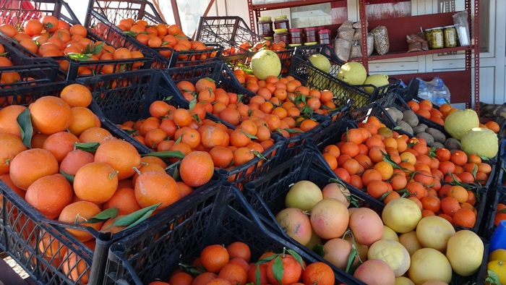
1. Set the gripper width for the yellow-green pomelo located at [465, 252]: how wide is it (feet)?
0.3 feet
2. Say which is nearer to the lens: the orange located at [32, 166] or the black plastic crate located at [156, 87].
the orange
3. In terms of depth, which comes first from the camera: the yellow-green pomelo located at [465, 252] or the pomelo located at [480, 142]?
the yellow-green pomelo
